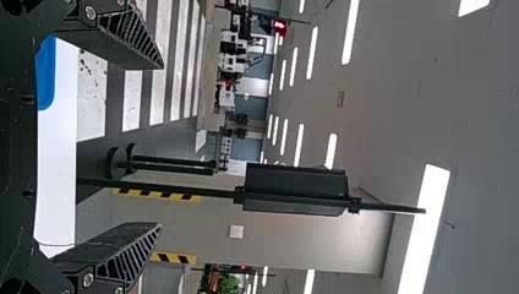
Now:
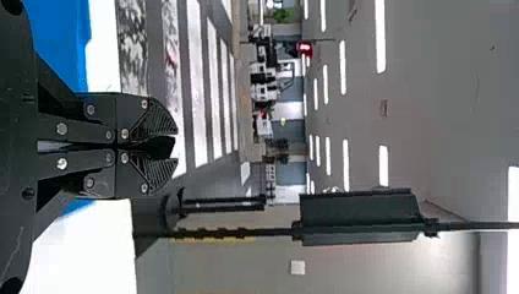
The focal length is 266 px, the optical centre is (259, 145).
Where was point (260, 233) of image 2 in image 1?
[204, 193]
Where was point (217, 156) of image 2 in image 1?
[173, 118]
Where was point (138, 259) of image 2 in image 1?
[79, 204]
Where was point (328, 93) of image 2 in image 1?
[294, 76]
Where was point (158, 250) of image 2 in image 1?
[100, 199]
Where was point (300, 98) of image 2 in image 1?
[267, 76]
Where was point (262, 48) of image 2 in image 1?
[237, 17]
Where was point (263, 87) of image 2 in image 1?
[232, 58]
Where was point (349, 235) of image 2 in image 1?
[285, 204]
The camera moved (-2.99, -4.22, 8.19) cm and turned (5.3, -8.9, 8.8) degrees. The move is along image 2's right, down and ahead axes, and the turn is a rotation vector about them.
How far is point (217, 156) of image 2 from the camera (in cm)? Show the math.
Same point in image 1: (173, 118)
Lens distortion: small
Without the rotation = (173, 118) rotated by (-5.3, 8.9, -8.8) degrees = (216, 153)
Disparity in y = 153 - 156 = -3 px, too small to triangulate
Depth: about 434.0 cm
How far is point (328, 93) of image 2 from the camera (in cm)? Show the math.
Same point in image 1: (294, 76)
Lens distortion: small
Without the rotation = (294, 76) rotated by (-5.3, 8.9, -8.8) degrees = (327, 92)
Disparity in x = 327 - 328 = -1 px, too small to triangulate
Depth: about 815.5 cm
